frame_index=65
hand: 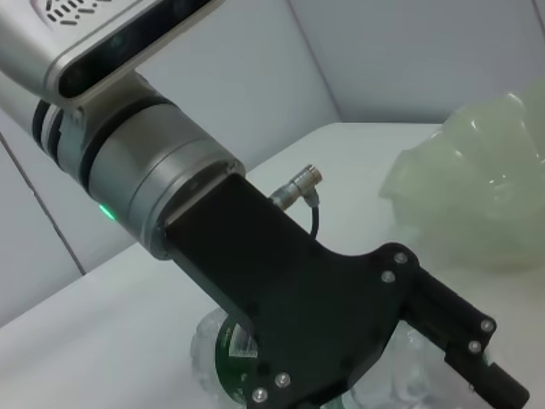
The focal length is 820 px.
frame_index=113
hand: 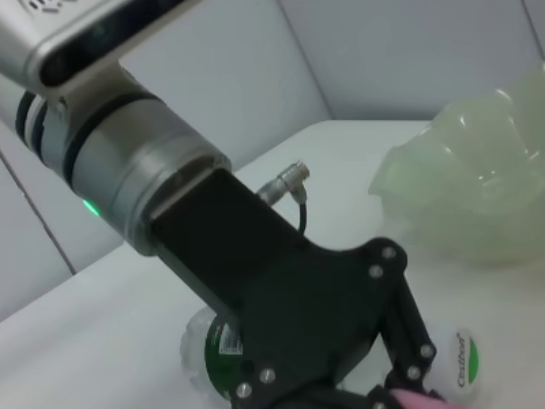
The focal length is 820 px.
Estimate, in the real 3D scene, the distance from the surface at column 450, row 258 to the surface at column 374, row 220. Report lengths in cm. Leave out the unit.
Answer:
12.1
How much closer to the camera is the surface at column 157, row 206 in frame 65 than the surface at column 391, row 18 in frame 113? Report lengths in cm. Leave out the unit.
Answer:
45.3
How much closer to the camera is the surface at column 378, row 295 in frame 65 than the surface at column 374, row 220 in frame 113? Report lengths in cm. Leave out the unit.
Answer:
34.3
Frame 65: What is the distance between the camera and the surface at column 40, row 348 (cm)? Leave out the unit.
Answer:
75.2
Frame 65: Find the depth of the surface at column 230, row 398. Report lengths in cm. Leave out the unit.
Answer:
47.6
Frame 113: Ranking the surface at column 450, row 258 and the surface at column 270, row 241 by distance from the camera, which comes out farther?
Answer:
surface at column 450, row 258
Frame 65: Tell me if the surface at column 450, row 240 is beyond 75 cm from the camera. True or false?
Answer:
false
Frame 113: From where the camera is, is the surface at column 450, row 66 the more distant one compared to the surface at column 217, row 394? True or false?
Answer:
true
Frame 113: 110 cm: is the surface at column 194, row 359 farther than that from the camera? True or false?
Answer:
false
